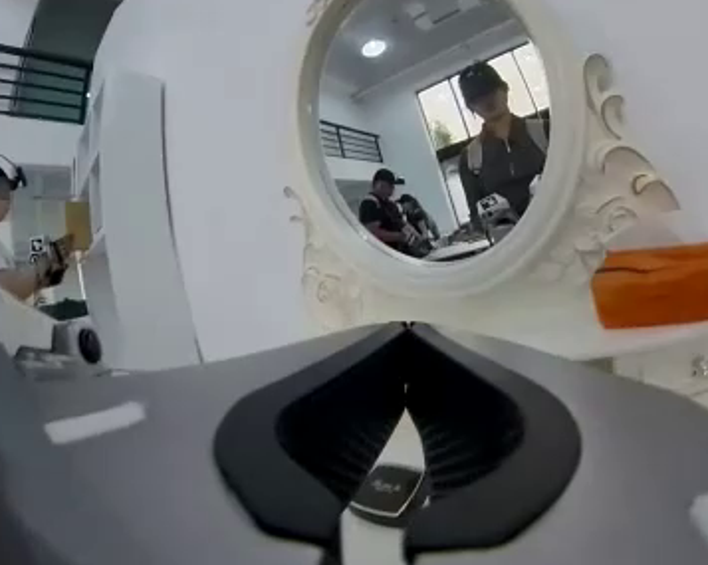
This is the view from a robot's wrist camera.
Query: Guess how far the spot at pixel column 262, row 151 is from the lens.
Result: 27.0 in
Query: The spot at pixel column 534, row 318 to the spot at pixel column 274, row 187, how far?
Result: 23.5 in
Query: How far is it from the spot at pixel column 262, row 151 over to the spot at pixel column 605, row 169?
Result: 27.9 in
